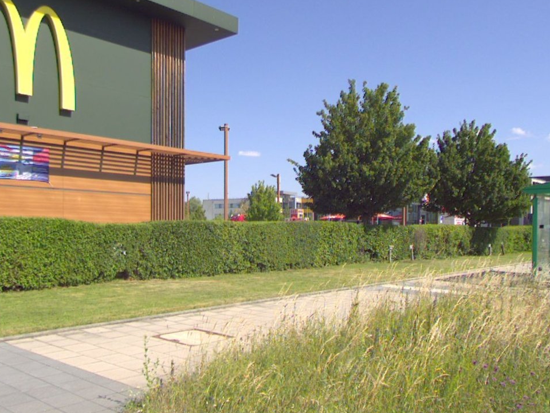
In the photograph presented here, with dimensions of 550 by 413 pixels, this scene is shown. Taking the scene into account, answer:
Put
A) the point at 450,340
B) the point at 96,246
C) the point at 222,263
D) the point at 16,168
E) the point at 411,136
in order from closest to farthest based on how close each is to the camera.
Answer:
the point at 450,340 < the point at 96,246 < the point at 222,263 < the point at 16,168 < the point at 411,136

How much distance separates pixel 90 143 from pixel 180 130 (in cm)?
401

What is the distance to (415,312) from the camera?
722cm

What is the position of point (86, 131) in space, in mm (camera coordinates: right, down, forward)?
(-6289, -2398, 18702)

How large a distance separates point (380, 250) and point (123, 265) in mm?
11394

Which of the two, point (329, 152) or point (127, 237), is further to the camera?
point (329, 152)

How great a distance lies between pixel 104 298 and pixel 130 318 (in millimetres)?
2128

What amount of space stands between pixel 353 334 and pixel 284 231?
33.1 feet

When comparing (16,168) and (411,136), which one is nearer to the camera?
(16,168)

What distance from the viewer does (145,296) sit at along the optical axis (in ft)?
34.1

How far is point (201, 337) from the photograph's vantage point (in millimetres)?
7078

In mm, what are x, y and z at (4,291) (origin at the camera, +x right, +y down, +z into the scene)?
(-5269, 1574, 10581)

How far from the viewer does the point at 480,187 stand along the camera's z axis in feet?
91.4

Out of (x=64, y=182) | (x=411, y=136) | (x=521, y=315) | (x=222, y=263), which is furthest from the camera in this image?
(x=411, y=136)

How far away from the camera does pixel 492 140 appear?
28.2m

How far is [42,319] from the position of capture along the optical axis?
25.4 feet

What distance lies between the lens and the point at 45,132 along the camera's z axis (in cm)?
1653

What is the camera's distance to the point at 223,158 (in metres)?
22.8

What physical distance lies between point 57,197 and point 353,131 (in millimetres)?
10664

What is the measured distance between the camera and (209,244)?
14567mm

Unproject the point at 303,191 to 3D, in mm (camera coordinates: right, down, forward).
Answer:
(1033, -548, 21937)

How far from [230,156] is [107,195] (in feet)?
17.7

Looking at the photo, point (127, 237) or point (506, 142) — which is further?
point (506, 142)
